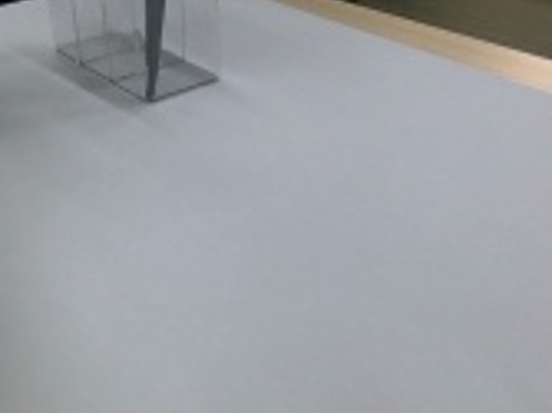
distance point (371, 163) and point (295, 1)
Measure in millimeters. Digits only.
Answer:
330
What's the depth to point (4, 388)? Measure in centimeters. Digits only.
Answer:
24.5
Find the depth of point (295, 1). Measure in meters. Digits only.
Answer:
0.657
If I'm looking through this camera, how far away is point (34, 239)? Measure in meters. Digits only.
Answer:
0.317
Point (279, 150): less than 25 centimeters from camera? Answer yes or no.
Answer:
no
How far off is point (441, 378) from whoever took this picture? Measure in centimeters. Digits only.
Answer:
25.1
